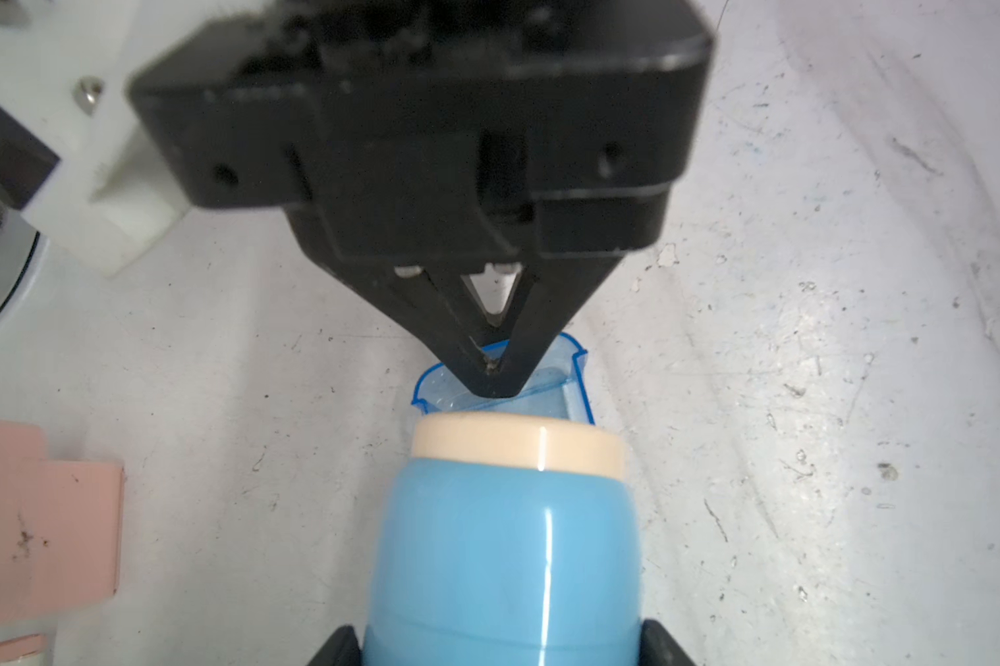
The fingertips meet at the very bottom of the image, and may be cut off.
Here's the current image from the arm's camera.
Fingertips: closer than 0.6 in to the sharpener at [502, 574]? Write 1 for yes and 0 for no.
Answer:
0
